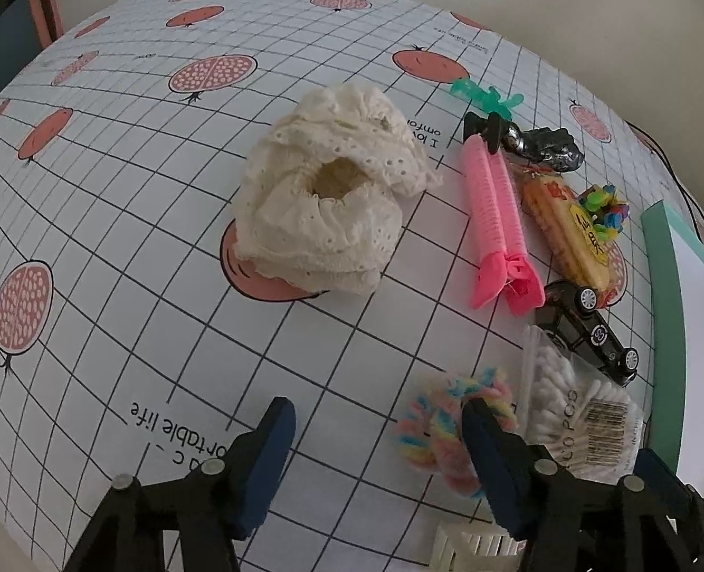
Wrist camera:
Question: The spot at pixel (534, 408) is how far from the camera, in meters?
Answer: 0.117 meters

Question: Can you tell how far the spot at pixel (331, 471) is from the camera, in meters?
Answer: 0.115 meters

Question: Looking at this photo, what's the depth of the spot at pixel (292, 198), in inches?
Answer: 5.0 inches

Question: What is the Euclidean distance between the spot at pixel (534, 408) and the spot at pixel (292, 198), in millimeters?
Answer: 135 millimeters

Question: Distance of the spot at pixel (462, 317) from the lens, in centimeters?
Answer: 14.7 centimeters

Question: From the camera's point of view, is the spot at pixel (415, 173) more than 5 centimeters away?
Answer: Yes

